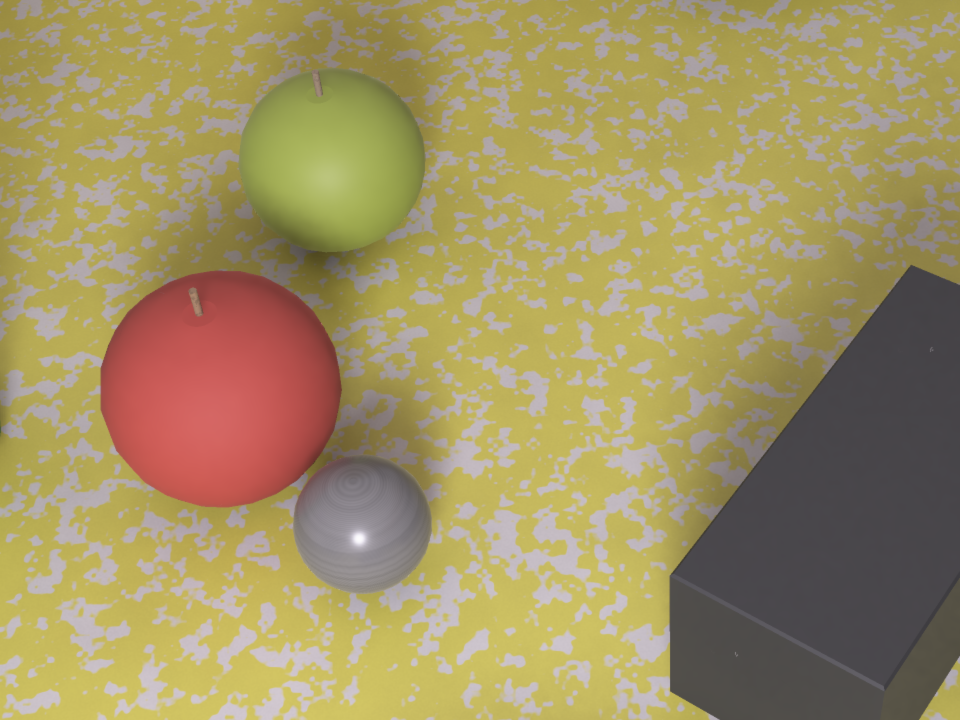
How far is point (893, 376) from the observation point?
0.515m

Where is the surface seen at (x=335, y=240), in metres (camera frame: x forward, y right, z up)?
(0.628, -0.051, 0.042)

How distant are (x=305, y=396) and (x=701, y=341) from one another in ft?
0.485

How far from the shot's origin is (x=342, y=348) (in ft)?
2.046

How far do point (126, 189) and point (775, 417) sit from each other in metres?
0.270

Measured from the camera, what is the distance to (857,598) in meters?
0.466

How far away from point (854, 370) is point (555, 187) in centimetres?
18.5

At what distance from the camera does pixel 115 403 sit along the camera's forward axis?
0.545 metres

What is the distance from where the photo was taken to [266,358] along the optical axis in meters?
0.537

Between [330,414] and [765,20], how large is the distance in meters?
0.281

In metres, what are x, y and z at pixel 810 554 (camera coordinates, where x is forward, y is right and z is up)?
(0.476, 0.089, -0.052)

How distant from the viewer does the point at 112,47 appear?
74.9 cm

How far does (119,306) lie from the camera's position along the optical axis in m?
0.647

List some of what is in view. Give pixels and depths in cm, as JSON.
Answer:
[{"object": "ball", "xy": [362, 524], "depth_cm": 52.4}]

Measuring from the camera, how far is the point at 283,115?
617 millimetres

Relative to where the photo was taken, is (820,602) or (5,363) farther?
(5,363)

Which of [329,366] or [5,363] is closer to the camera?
[329,366]

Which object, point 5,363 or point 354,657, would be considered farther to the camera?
point 5,363
